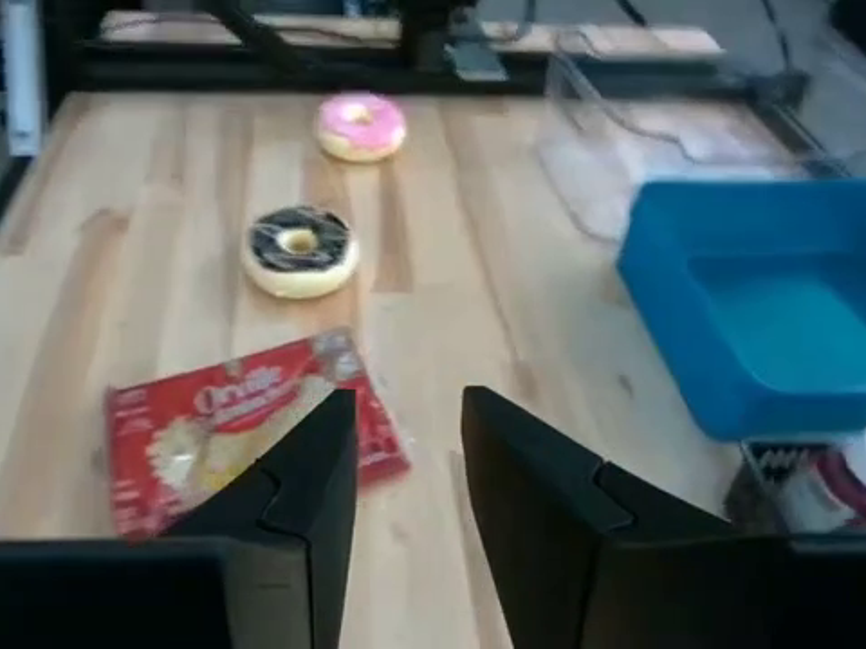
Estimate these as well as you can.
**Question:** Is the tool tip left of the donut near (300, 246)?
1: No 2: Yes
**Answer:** 1

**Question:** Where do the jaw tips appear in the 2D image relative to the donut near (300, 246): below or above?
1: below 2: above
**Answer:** 1

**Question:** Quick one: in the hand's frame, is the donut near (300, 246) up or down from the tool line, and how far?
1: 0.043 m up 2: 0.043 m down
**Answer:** 2

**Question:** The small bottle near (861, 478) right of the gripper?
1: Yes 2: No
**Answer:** 1

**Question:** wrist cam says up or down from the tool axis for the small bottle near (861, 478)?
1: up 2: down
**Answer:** 2

